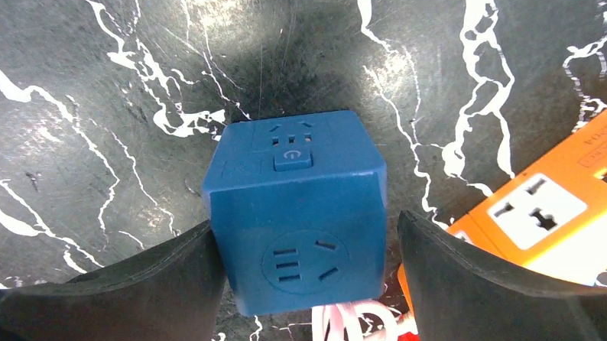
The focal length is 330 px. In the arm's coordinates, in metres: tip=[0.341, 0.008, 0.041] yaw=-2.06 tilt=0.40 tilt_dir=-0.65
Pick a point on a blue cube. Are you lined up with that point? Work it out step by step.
Blue cube: at (297, 218)
Going straight down, the gripper lands at: (315, 217)
Gap right in the image ≈ -0.009 m
Gap up in the image ≈ 0.023 m
Image right, in the arm's axes = (cos(yaw), sin(yaw)) = (cos(-2.06), sin(-2.06)) = (-0.470, -0.883)
Image up, in the arm's axes = (-sin(yaw), cos(yaw)) = (0.883, -0.470)
Move = gap right × image right + gap up × image up = -0.009 × (-0.470, -0.883) + 0.023 × (0.883, -0.470) = (0.025, -0.003) m
Target = tip + move = (0.341, 0.008) + (0.025, -0.003) = (0.366, 0.005) m
Distance to move = √(0.025² + (-0.003)²) = 0.025 m
Lined up (within 0.02 m)? 0.025 ≥ 0.02, so no
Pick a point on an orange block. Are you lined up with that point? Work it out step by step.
Orange block: at (561, 210)
Going straight down, the gripper lands at: (315, 217)
Gap right in the image ≈ 0.114 m
Gap up in the image ≈ 0.002 m
Image right, in the arm's axes = (cos(yaw), sin(yaw)) = (cos(-2.06), sin(-2.06)) = (-0.470, -0.883)
Image up, in the arm's axes = (-sin(yaw), cos(yaw)) = (0.883, -0.470)
Move = gap right × image right + gap up × image up = 0.114 × (-0.470, -0.883) + 0.002 × (0.883, -0.470) = (-0.052, -0.102) m
Target = tip + move = (0.341, 0.008) + (-0.052, -0.102) = (0.289, -0.094) m
Distance to move = √((-0.052)² + (-0.102)²) = 0.114 m
Lined up (within 0.02 m)? 0.114 ≥ 0.02, so no
